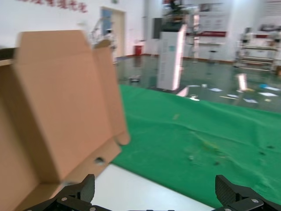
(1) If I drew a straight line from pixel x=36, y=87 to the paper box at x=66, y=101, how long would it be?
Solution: ~2.6 inches
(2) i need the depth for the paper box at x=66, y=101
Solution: ~13.6 inches
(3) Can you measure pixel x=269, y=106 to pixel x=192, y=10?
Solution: ~79.6 inches
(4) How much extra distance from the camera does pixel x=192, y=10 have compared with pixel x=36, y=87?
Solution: ~80.2 inches
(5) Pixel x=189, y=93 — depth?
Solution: ~131.8 inches
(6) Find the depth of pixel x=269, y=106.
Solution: ~112.8 inches
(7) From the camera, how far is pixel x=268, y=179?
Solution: ~15.0 inches
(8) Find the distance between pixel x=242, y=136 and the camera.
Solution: ~21.5 inches
